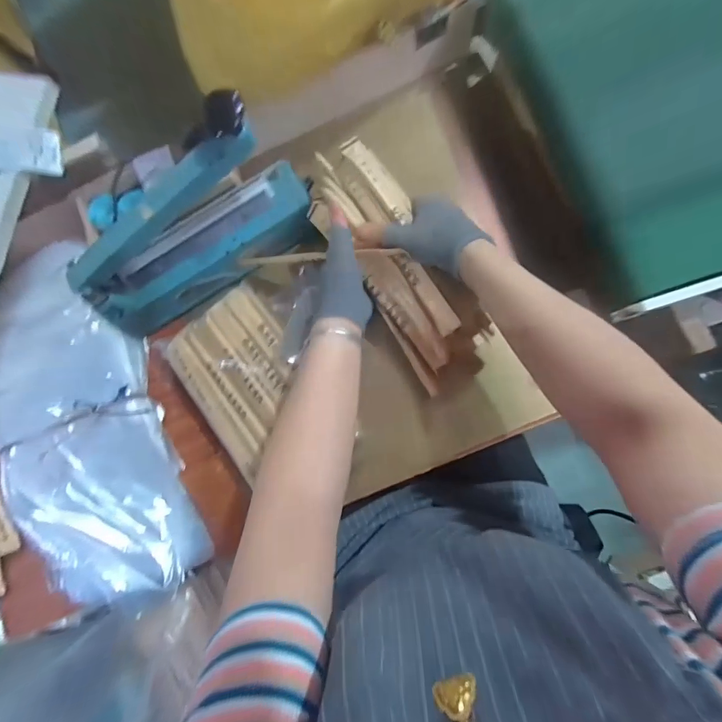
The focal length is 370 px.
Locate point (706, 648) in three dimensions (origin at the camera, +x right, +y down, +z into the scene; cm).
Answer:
(15.8, 13.1, 16.8)

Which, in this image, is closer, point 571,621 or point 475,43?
point 571,621

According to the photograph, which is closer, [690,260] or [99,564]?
[99,564]

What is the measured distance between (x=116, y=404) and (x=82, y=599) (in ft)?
0.869

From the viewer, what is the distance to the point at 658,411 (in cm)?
26.6

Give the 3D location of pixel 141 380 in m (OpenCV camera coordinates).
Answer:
(-0.295, 0.027, 0.495)

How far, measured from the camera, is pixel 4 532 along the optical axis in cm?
48.1

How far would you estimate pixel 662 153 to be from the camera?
83.9cm

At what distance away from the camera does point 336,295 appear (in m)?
0.398

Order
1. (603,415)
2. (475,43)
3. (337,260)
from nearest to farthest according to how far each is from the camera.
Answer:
(603,415), (337,260), (475,43)

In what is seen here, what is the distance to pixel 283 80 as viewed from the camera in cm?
45.9

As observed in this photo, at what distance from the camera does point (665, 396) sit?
0.887ft

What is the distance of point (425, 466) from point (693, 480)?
0.882 feet

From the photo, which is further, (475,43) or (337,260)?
(475,43)

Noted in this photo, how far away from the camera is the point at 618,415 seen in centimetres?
27.7

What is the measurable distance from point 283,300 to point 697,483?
0.426 meters

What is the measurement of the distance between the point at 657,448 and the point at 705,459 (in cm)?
2.4

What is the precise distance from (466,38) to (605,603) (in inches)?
24.65

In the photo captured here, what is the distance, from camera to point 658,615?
0.636 ft

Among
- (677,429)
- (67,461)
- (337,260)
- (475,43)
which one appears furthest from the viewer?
(475,43)

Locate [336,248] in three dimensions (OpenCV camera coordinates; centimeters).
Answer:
(-2.6, -12.1, 39.6)

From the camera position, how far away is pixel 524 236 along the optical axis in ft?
1.804

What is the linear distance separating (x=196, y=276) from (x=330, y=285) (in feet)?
0.666
